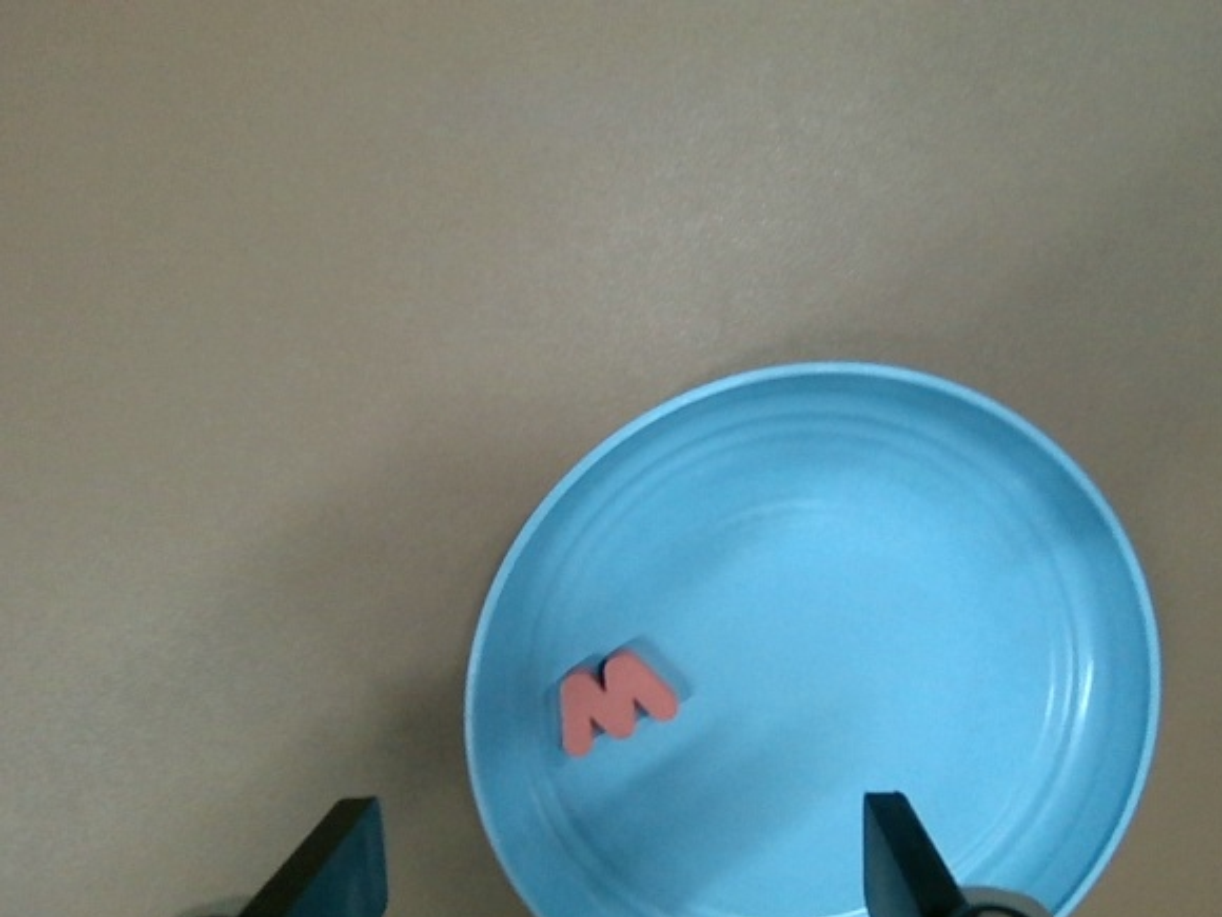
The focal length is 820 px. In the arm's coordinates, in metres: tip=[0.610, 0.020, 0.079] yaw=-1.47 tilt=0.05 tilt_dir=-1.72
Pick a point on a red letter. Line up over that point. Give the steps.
Red letter: pixel (605, 705)
Where the gripper would land: (626, 681)
Offset right in the image ≈ -0.006 m
Offset up in the image ≈ -0.007 m
Image right, in the arm's axes = (cos(yaw), sin(yaw)) = (cos(-1.47), sin(-1.47)) = (0.101, -0.995)
Image up, in the arm's axes = (-sin(yaw), cos(yaw)) = (0.995, 0.101)
Move = offset right × image right + offset up × image up = -0.006 × (0.101, -0.995) + (-0.007) × (0.995, 0.101) = (-0.008, 0.005) m
New position = tip + move = (0.610, 0.020) + (-0.008, 0.005) = (0.602, 0.025) m
Length of the move = √((-0.008)² + 0.005²) = 0.009 m
Lined up before moving (within 0.02 m)? 0.009 < 0.02, so yes
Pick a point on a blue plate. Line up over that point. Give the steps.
Blue plate: pixel (881, 591)
Where the gripper would land: (626, 681)
Offset right in the image ≈ 0.077 m
Offset up in the image ≈ 0.023 m
Image right, in the arm's axes = (cos(yaw), sin(yaw)) = (cos(-1.47), sin(-1.47)) = (0.101, -0.995)
Image up, in the arm's axes = (-sin(yaw), cos(yaw)) = (0.995, 0.101)
Move = offset right × image right + offset up × image up = 0.077 × (0.101, -0.995) + 0.023 × (0.995, 0.101) = (0.031, -0.074) m
New position = tip + move = (0.610, 0.020) + (0.031, -0.074) = (0.641, -0.054) m
Length of the move = √(0.031² + (-0.074)²) = 0.080 m
Lined up before moving (within 0.02 m)? 0.080 ≥ 0.02, so no
